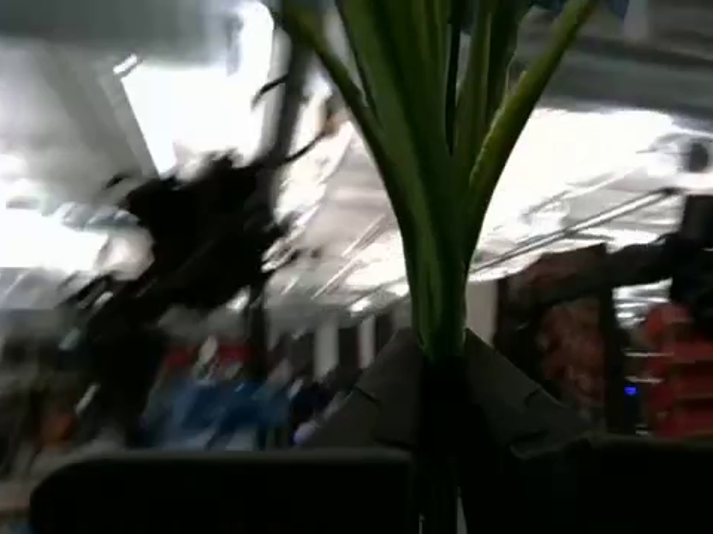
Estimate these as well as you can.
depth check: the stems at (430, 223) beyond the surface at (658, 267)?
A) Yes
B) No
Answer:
B
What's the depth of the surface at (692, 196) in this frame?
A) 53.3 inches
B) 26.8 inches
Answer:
B
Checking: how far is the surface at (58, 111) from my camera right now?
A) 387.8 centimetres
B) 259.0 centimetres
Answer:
B
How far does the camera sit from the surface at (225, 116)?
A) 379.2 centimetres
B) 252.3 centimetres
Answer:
B
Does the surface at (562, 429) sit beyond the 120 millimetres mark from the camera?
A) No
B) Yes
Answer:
A
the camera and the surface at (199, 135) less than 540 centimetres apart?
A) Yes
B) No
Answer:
A
